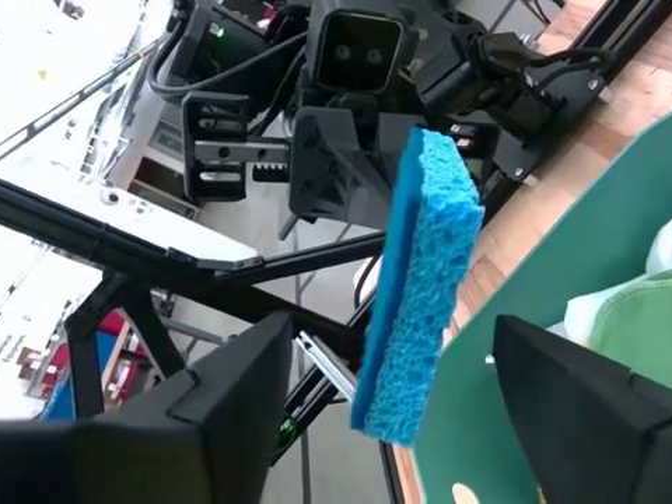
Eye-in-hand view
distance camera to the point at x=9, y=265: 4225 mm
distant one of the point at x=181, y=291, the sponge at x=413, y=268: The point at x=181, y=291
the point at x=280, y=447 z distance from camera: 715 mm
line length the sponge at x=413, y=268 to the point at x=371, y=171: 142 mm
